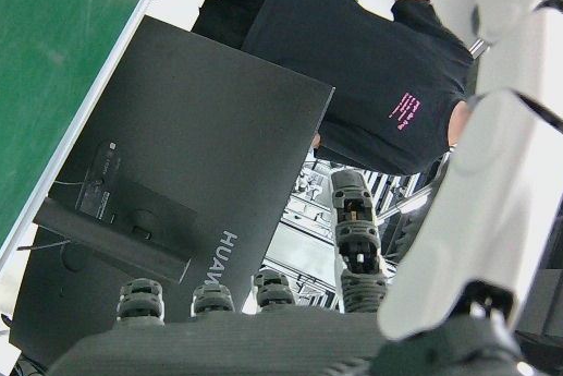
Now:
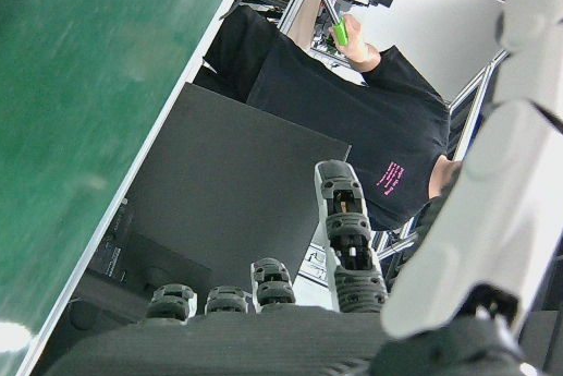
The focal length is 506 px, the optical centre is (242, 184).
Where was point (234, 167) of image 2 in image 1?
[219, 110]
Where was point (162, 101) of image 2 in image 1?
[121, 23]
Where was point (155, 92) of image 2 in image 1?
[109, 10]
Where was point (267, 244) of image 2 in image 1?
[251, 186]
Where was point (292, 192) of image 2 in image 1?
[276, 134]
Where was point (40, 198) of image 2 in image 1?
out of view
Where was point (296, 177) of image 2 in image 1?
[280, 119]
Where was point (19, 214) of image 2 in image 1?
out of view
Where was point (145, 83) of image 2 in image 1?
out of view
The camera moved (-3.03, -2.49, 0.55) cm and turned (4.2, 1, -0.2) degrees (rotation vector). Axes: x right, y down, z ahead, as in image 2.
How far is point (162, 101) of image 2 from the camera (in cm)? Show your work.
In image 1: (121, 23)
Lens distortion: small
With the camera's turn undone = (121, 23) rotated by (-4.2, -1, 0.2) degrees = (115, 62)
Disparity in x = 115 − 162 = -47 px
Pixels from centre = 115 − 242 = -127 px
Depth = (focal length × move right − pixels from centre × move ahead) ÷ disparity = (506 × (-3.03) − (-127) × 0.55) ÷ (-47) = (-1533.18 − (-69.85)) ÷ (-47) = -1463.33 ÷ (-47) = 31.1 cm
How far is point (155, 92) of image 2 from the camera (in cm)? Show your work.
In image 1: (109, 10)
Lens distortion: small
With the camera's turn undone = (109, 10) rotated by (-4.2, -1, 0.2) degrees = (103, 49)
Disparity in x = 103 − 155 = -52 px
Pixels from centre = 103 − 242 = -139 px
Depth = (focal length × move right − pixels from centre × move ahead) ÷ disparity = (506 × (-3.03) − (-139) × 0.55) ÷ (-52) = (-1533.18 − (-76.45)) ÷ (-52) = -1456.73 ÷ (-52) = 28.0 cm
